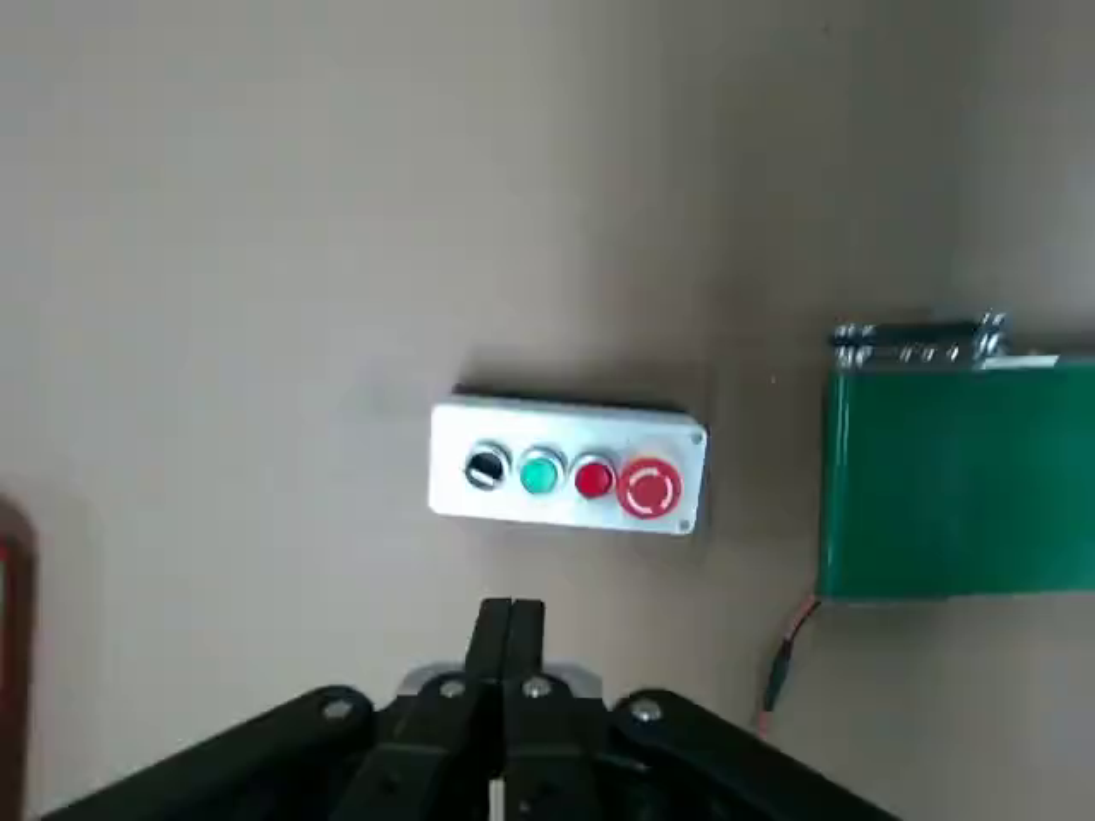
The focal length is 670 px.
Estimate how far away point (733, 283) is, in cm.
45.6
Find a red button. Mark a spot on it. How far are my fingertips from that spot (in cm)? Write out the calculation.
Where the fingertips would meet: pixel (515, 635), depth: about 15.6 cm
Red button: pixel (647, 491), depth: about 39.7 cm
Forward = object depth - fingertip depth = 39.7 - 15.6 = 24.1 cm
Right of the fingertips: about 6.6 cm
Down from the fingertips: about -0.8 cm
Distance = sqrt(forward^2 + right^2 + down^2) = sqrt(24.1^2 + 6.6^2 + (-0.8)^2) = 25.0 cm
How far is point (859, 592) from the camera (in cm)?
43.3
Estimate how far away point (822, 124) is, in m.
0.435
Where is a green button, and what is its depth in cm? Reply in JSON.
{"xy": [538, 471], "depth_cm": 40.3}
